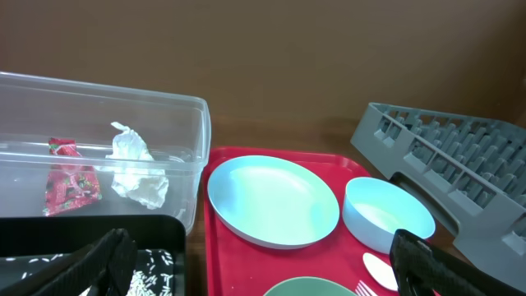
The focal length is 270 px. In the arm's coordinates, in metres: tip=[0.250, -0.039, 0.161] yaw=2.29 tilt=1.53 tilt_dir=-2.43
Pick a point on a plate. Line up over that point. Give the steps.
Plate: at (274, 202)
Where the gripper would land: below the image
Error right in the image ≈ 0.053 m
Error up in the image ≈ 0.232 m
Image right, in the arm's axes = (cos(yaw), sin(yaw)) = (cos(2.29), sin(2.29)) = (-0.659, 0.752)
Image up, in the arm's axes = (-sin(yaw), cos(yaw)) = (-0.752, -0.659)
Move = error right × image right + error up × image up = 0.053 × (-0.659, 0.752) + 0.232 × (-0.752, -0.659) = (-0.209, -0.113) m
Goal = tip + move = (0.250, -0.039) + (-0.209, -0.113) = (0.041, -0.152) m
Length of the move = √((-0.209)² + (-0.113)²) = 0.238 m
Lined up already (within 0.02 m)? 0.238 ≥ 0.02, so no
